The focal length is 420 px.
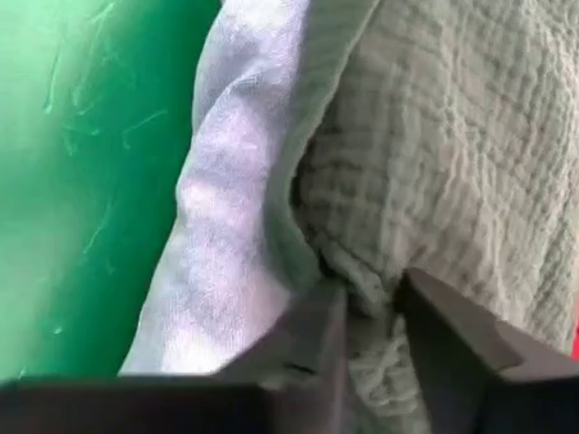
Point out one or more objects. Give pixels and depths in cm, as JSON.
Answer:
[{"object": "light blue garment", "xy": [226, 184], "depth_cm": 10.4}]

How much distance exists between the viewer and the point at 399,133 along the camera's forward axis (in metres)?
0.098

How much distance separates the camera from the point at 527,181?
0.444 feet

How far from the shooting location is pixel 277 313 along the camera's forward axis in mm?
102

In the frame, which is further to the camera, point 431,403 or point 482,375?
point 431,403

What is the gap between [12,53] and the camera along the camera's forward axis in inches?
4.26

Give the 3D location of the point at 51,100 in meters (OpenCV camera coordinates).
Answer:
(-0.063, -0.031, 0.117)

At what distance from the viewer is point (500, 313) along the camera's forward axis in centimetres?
12.4

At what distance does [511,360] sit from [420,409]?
57mm

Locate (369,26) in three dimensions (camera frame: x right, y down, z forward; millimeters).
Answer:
(19, -45, 97)

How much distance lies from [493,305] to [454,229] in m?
0.031

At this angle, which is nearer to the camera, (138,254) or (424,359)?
(424,359)

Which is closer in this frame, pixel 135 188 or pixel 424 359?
pixel 424 359

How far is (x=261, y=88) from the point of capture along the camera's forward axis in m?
0.102

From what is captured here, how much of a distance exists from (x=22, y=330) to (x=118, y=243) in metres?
0.035

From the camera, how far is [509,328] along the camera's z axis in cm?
6.9

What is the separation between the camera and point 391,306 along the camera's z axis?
0.101 meters

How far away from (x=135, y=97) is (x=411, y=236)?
0.093 m
